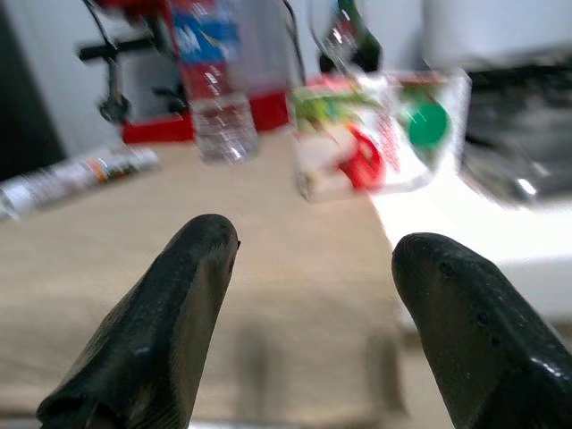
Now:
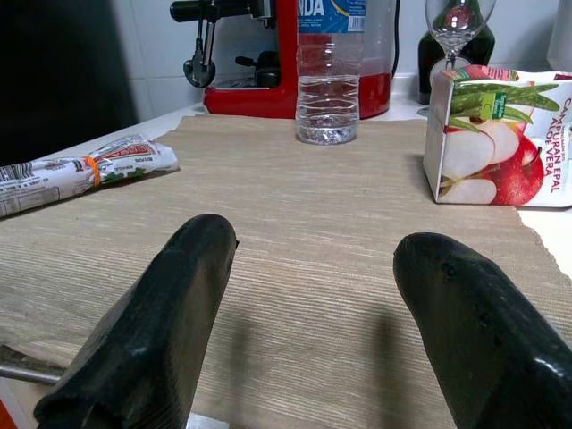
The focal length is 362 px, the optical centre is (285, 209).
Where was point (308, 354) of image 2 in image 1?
hidden
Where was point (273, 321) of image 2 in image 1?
hidden
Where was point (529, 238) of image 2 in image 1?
[370, 217]
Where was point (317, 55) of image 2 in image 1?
[206, 83]
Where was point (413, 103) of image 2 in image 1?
hidden
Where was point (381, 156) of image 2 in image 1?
[275, 166]
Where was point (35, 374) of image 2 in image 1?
out of view
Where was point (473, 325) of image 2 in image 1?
on the gripper
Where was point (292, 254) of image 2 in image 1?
hidden
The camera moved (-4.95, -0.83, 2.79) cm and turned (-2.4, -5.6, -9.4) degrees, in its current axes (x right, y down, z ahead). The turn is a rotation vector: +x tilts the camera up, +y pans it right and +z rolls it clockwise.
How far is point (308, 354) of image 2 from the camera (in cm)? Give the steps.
Match in image 1: hidden, so can't triangulate
Depth ≈ 15.0 cm
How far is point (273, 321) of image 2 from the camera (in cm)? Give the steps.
Match in image 1: hidden, so can't triangulate
Depth ≈ 15.2 cm
